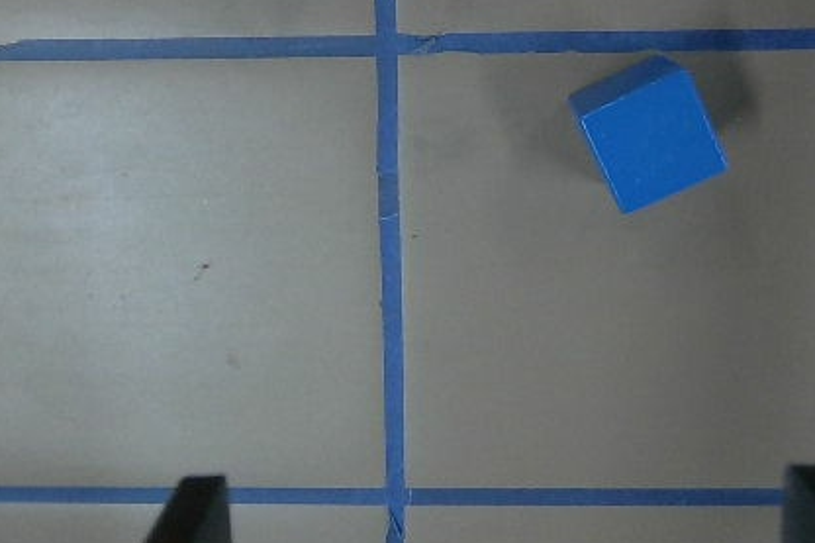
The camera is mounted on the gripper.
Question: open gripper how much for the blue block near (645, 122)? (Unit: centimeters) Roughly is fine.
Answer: 5 centimeters.

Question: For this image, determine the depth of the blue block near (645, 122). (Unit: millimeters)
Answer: 385 millimeters.

